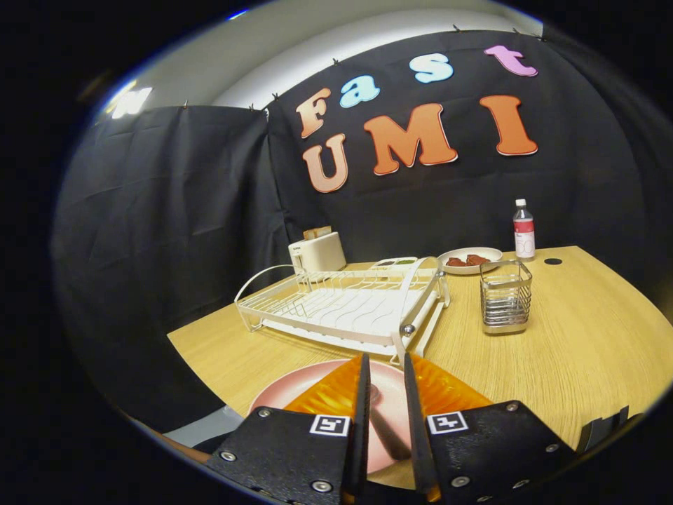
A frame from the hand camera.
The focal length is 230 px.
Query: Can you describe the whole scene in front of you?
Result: I see a wooden table holding a wire dish rack, a toaster, a metal wire basket, a bottle and plates, one of them with food on it. Behind the table hangs a dark curtain with big letters spelling 'Fast UMI'. My gripper's two fingers reach in from the bottom, above a plate.
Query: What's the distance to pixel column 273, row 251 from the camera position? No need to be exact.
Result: about 121 cm
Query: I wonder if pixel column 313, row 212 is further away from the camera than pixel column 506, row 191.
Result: yes
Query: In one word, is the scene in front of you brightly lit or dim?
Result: Bright
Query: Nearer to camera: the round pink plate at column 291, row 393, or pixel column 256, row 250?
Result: the round pink plate at column 291, row 393
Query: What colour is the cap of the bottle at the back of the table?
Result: White
